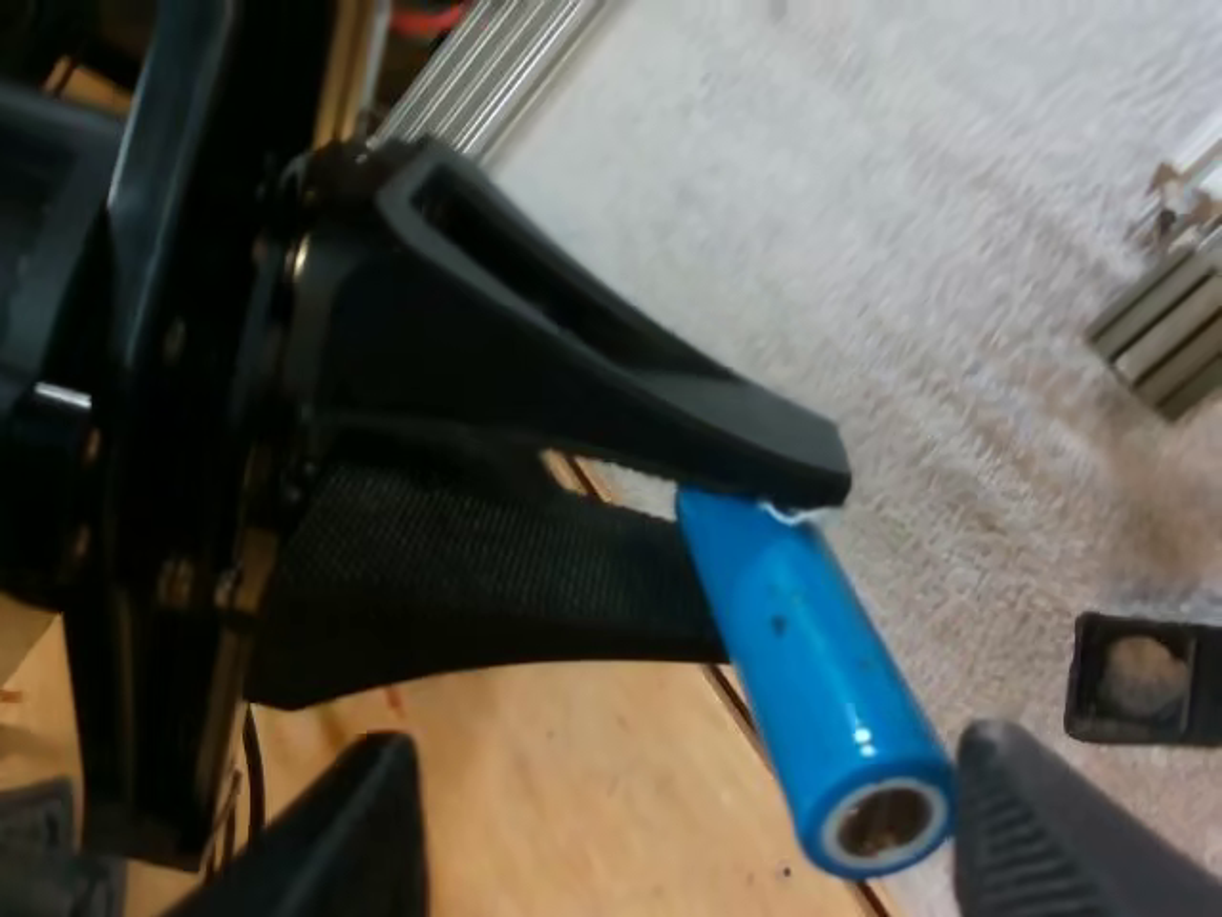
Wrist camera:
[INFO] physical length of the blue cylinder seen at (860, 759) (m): 0.049
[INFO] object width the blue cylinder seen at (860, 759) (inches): 0.7
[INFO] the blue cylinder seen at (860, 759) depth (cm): 12.7
